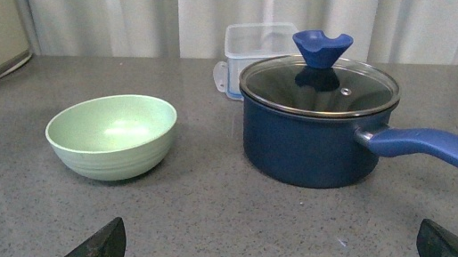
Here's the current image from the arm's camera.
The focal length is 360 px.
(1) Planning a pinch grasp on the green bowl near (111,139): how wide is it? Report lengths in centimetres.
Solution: It's about 12.5 cm across.
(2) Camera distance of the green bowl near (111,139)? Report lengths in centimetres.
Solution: Roughly 43.2 cm.
